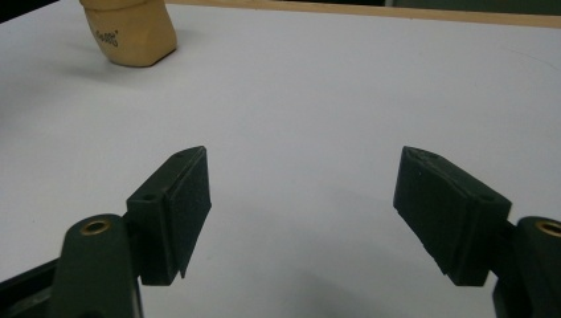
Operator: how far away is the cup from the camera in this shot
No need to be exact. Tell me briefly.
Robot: The estimated depth of the cup from the camera is 272 mm.
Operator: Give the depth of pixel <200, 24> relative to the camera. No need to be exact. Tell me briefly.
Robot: Pixel <200, 24> sits 372 mm from the camera.
